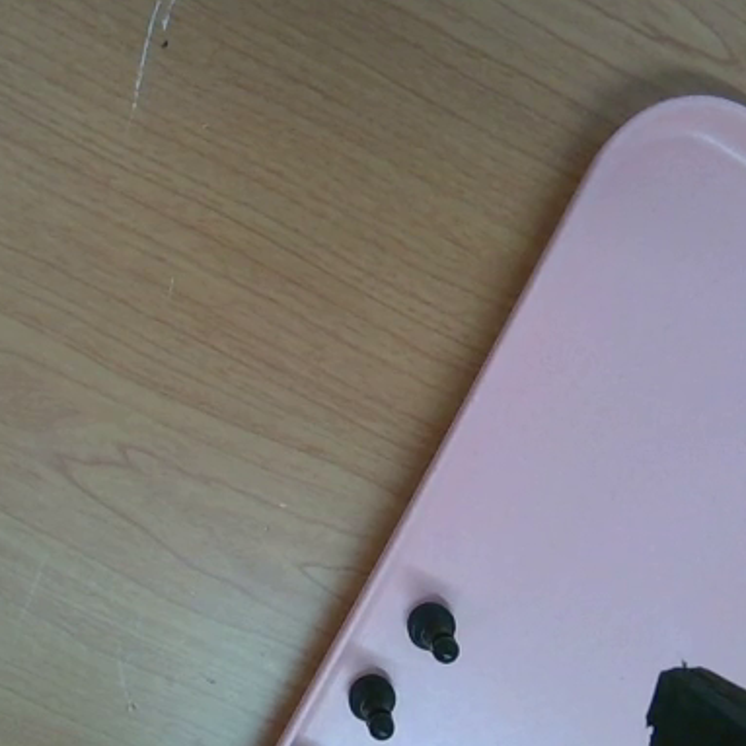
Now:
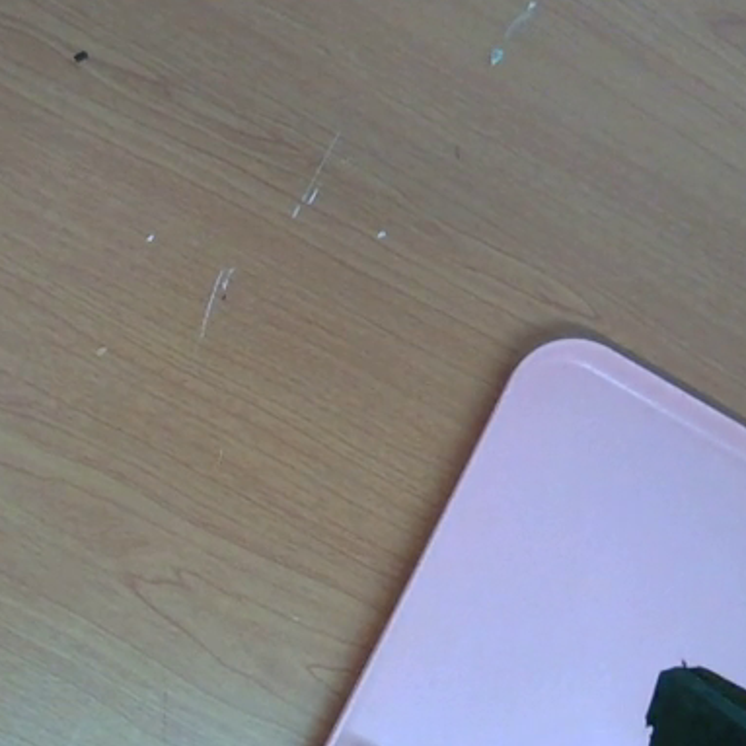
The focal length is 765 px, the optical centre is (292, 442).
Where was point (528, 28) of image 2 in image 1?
out of view
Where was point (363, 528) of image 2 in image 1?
[374, 385]
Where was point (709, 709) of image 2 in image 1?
on the gripper
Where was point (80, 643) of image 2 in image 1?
[1, 544]
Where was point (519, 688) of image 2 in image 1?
[576, 587]
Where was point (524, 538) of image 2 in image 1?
[598, 394]
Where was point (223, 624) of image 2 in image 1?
[186, 515]
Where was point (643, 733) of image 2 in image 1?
[731, 638]
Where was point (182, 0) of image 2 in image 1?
out of view
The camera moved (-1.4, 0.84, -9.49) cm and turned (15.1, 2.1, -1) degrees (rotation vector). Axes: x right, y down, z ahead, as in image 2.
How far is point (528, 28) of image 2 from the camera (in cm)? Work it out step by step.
Match in image 1: out of view, so can't triangulate
Depth by eye ≈ 36.6 cm
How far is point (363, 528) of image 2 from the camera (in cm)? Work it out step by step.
Match in image 1: (374, 385)
Lens distortion: small
Without the rotation = (374, 385) rotated by (-15.1, -2.1, 1) degrees = (346, 590)
Shift in y = 590 − 528 = 62 px
Pixels from centre = 590 − 442 = 148 px
Depth = (focal length × move down − pixels from centre × move ahead) ÷ shift = (765 × 0.84 − 148 × (-9.49)) ÷ 62 = (642.6 − (-1404.52)) ÷ 62 = 2047.12 ÷ 62 = 33.0 cm
